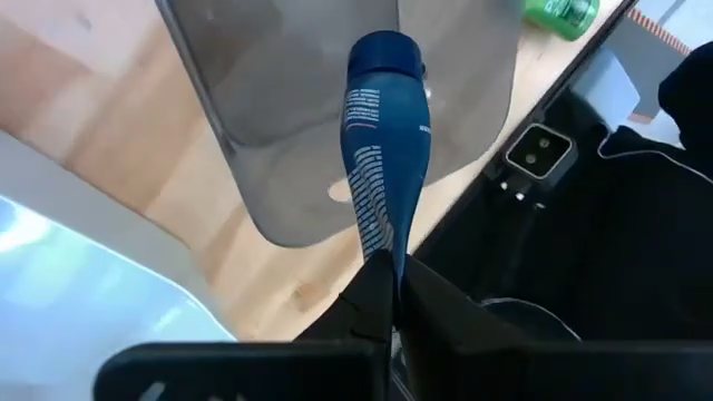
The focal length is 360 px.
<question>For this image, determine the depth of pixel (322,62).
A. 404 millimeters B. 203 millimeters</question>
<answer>B</answer>
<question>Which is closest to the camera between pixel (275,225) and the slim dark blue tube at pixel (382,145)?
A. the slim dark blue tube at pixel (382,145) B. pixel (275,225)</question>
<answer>A</answer>
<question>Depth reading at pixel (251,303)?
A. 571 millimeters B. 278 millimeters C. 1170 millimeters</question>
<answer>B</answer>
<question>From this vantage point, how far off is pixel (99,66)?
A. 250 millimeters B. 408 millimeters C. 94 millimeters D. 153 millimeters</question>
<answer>D</answer>
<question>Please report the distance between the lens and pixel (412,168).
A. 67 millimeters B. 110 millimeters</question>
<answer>B</answer>
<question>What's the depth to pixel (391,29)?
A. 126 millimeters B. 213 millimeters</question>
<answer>B</answer>
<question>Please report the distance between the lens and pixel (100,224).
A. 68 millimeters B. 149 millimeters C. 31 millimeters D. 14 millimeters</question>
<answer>B</answer>
